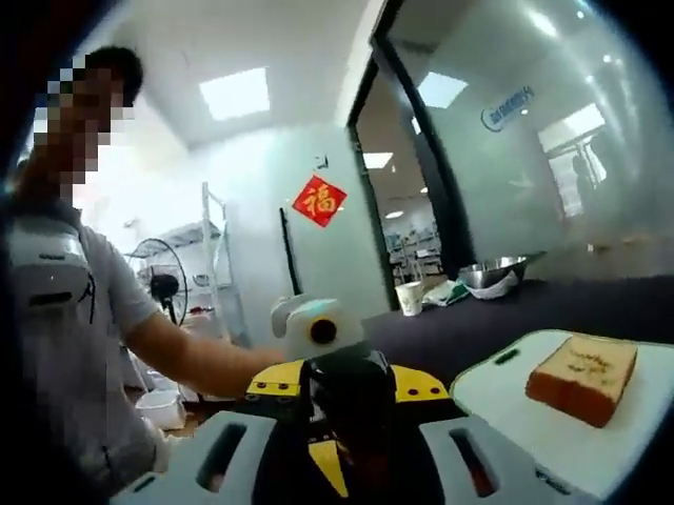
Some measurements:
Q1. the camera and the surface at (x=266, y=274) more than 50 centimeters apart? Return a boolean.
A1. true

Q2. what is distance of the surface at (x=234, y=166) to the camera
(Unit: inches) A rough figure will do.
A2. 47 inches

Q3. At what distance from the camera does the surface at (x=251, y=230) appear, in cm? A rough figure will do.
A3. 115 centimeters

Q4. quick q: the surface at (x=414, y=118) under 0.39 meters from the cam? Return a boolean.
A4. false

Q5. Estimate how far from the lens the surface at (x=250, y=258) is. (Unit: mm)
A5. 1122 millimeters

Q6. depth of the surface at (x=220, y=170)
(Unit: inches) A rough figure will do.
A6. 46 inches

